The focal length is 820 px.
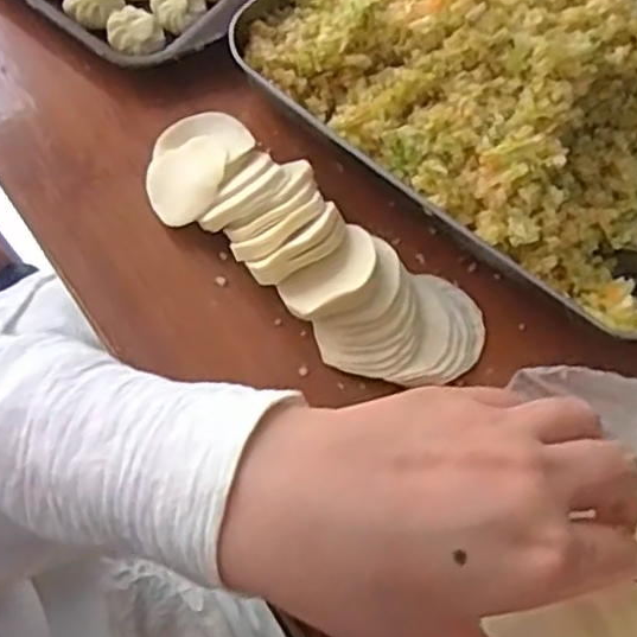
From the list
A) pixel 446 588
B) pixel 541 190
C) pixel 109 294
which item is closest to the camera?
pixel 446 588

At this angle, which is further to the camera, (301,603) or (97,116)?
(97,116)

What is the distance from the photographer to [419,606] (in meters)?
0.258

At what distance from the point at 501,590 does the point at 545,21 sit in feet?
0.826

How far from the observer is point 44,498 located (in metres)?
0.280

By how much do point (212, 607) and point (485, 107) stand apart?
37.4 centimetres

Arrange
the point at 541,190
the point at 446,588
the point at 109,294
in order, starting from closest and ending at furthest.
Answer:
1. the point at 446,588
2. the point at 541,190
3. the point at 109,294

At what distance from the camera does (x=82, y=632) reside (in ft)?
1.567

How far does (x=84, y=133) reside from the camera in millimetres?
420

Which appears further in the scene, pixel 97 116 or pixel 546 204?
pixel 97 116

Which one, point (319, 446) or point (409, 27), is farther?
point (409, 27)

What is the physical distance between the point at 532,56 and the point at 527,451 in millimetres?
191

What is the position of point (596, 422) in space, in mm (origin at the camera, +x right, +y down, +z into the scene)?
(98, 35, 299)

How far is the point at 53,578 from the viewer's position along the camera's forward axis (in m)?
0.479

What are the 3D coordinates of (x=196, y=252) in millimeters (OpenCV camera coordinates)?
(-60, -33, 397)

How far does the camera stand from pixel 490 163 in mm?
368

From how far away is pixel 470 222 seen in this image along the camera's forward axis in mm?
374

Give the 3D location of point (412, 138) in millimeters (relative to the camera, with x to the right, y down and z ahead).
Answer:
(44, -85, 373)

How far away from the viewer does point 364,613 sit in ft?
0.844

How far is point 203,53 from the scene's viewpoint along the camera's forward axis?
419 millimetres

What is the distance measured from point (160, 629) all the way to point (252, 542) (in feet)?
1.071

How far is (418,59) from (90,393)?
0.220 meters

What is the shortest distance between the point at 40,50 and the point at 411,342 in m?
0.262
